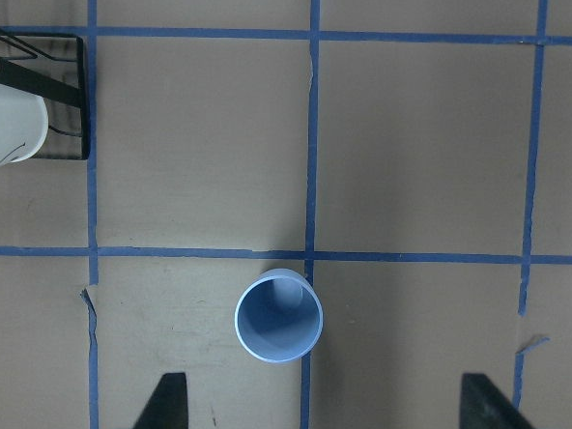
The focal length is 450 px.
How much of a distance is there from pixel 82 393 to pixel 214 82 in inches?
15.13

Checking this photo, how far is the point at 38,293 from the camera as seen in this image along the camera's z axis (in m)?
0.505

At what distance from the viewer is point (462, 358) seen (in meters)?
0.505

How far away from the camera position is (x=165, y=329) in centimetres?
50.7

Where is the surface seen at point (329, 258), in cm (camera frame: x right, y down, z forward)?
(4.9, 4.9, 50.0)

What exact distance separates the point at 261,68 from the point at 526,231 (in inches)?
13.49

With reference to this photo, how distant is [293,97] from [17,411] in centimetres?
47.9

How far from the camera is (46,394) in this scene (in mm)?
512

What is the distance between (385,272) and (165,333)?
25.8cm

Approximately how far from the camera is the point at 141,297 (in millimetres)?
504

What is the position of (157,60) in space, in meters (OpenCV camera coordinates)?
(-0.139, -0.167, 0.488)

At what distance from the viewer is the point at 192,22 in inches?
19.08

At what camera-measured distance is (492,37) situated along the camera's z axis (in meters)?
0.482

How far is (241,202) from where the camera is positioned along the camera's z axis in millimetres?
497

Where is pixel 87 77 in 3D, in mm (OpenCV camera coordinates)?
(-216, -149, 489)

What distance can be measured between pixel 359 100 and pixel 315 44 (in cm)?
7.6

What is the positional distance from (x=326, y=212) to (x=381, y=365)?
0.612 feet

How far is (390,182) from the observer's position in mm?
493
